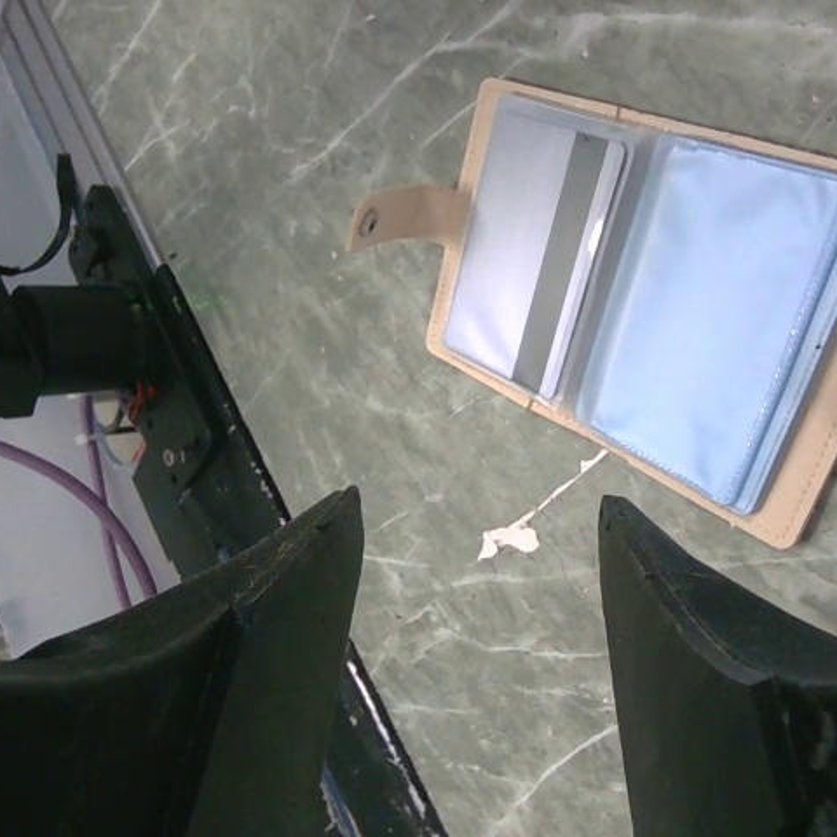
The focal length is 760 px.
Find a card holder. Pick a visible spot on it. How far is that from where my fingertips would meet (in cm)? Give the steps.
Where the fingertips would meet: pixel (476, 510), depth ≈ 14.9 cm
Card holder: pixel (684, 262), depth ≈ 22.4 cm
Forward = object depth - fingertip depth = 22.4 - 14.9 = 7.5 cm
Right of the fingertips ≈ 5.9 cm
Down from the fingertips ≈ -6.4 cm
Total distance = √(forward² + right² + down²) = √(7.5² + 5.9² + (-6.4)²) = 11.5 cm
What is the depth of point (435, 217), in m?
0.286
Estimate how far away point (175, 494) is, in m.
0.452
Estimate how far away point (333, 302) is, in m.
0.346
